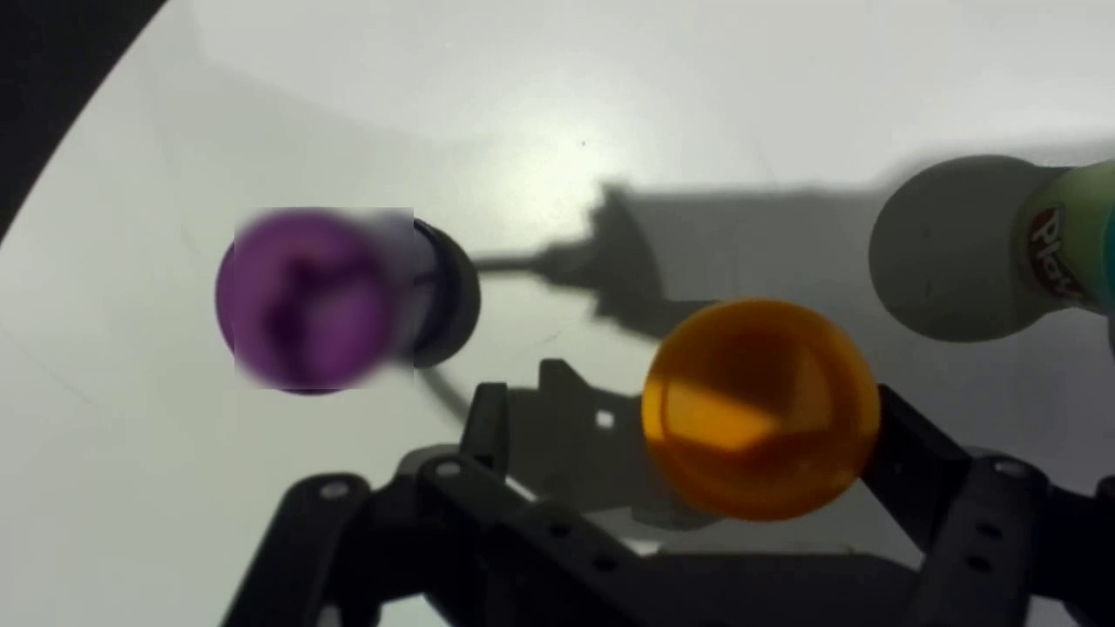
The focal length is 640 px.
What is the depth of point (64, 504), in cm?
24.2
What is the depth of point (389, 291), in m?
0.15
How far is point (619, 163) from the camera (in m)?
0.19
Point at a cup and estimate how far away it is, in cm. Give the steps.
Position in the image: (760, 409)
Opposite edges: (641, 410), (879, 410)
Size in pixels = 879 − 641 = 238 px
Actual size ≈ 5.2 cm
Depth = focal length × actual size / size in pixels = 640 × 5.2 / 238 = 14.0 cm
